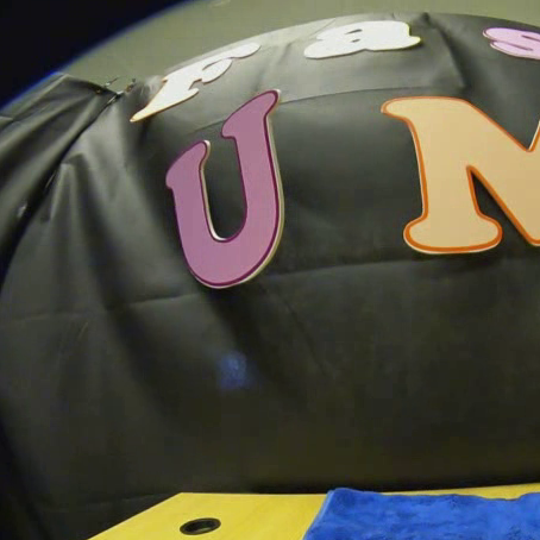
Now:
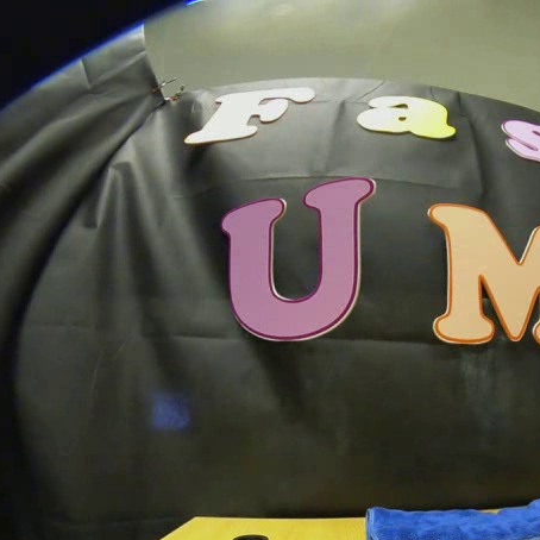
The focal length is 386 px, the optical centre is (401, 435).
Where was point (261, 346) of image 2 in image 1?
[215, 297]
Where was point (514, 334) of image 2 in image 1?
[535, 237]
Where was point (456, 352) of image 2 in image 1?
[450, 268]
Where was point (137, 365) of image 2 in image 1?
[103, 341]
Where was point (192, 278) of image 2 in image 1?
[145, 243]
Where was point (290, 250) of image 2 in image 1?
[227, 186]
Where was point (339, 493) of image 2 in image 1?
[329, 457]
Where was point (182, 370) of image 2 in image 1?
[143, 338]
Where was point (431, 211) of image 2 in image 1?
[386, 106]
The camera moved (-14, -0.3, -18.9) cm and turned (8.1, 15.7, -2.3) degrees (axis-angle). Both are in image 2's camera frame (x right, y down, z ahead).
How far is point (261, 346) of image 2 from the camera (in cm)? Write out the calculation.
In image 1: (215, 297)
Lens distortion: too large to triangulate
Depth ≈ 59.2 cm
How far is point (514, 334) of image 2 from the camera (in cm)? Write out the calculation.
In image 1: (535, 237)
Lens distortion: too large to triangulate
Depth ≈ 62.6 cm
